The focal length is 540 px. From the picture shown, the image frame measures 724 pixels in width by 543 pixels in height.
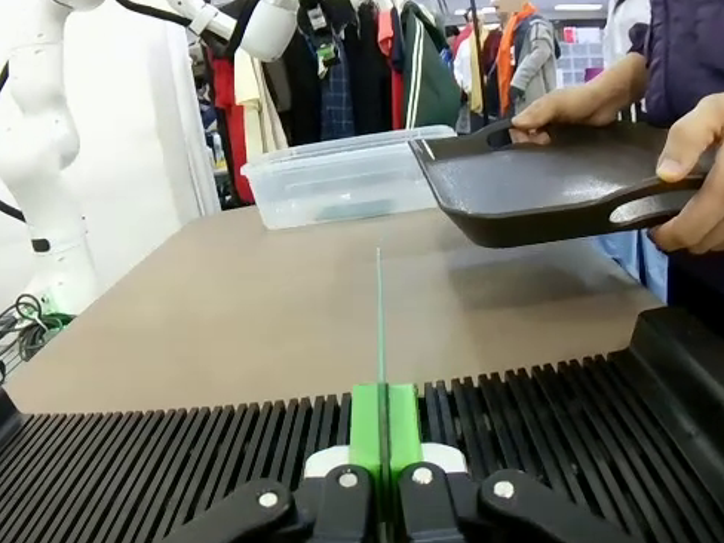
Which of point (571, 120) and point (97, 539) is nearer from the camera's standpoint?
point (97, 539)

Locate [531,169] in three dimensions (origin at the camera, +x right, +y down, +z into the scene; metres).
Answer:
(0.178, -0.106, 0.534)

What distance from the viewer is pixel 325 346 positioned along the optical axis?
1.352ft

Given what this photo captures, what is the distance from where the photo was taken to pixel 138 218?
193.7cm

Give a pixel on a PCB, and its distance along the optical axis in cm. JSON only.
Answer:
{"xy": [382, 330], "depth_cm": 41.9}

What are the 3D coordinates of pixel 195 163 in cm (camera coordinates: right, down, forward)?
(-70.5, -45.1, 215.3)

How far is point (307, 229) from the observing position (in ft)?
2.582

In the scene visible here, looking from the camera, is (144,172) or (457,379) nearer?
(457,379)

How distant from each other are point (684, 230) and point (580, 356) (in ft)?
0.351

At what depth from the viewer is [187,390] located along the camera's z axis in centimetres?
37.1

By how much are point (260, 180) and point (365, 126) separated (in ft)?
3.989

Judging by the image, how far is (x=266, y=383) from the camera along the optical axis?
0.367 meters

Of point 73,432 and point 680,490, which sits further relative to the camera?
point 73,432

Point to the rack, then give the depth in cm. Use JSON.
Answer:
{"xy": [125, 491], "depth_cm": 23.8}

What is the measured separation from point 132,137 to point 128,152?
59 millimetres

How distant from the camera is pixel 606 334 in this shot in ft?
1.143

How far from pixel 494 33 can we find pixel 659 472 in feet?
11.903

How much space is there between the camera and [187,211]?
6.675 ft

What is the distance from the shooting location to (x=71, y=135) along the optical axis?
88.2 cm
